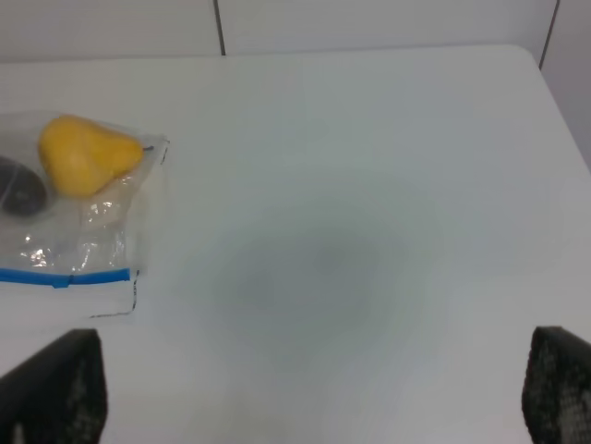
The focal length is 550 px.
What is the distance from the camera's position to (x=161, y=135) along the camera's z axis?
0.61m

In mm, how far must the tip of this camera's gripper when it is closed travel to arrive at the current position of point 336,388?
289

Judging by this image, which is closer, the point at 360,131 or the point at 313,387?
the point at 313,387

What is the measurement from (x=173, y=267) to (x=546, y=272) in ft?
1.01

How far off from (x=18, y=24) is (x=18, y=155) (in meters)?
0.20

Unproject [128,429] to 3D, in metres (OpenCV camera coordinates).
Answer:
(-0.114, 0.140, 0.387)

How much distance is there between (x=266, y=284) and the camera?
1.515ft

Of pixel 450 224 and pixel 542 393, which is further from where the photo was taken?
pixel 450 224

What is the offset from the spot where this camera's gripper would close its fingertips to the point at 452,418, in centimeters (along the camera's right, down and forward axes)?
(10.1, 9.8, 25.4)

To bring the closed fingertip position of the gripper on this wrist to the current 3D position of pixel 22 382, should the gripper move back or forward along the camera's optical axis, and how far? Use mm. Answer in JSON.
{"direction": "back", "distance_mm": 26}

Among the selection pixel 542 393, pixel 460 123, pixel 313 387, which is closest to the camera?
pixel 542 393

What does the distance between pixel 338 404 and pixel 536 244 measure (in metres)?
0.22

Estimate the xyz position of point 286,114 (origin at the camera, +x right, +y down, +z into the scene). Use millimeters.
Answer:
(-8, -123, 619)

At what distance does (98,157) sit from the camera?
1.594 ft

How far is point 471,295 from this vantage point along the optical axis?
439mm

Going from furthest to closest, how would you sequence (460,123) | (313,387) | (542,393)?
(460,123), (313,387), (542,393)

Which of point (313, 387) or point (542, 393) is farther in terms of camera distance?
point (313, 387)

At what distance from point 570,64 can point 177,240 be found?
0.53 metres

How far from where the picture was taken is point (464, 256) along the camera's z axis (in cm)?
46.6

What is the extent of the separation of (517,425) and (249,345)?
0.19 metres

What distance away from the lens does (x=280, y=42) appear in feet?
2.25

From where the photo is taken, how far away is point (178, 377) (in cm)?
41.1

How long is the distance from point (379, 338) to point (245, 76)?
39.0 centimetres

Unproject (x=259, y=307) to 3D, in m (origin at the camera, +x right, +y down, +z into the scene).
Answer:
(-0.028, 0.066, 0.447)

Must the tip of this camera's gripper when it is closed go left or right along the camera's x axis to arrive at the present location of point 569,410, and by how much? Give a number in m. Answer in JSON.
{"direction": "right", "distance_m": 0.045}

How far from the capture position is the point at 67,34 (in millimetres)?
687

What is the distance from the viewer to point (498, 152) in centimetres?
55.2
